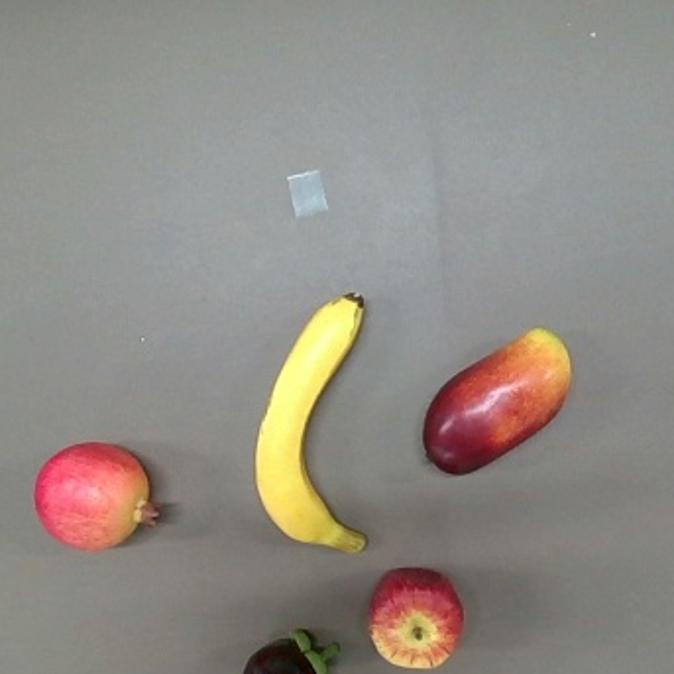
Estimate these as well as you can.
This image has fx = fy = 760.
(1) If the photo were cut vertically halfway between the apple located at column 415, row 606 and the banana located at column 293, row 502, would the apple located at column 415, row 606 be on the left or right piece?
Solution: right
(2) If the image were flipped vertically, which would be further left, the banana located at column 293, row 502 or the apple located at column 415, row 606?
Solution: the banana
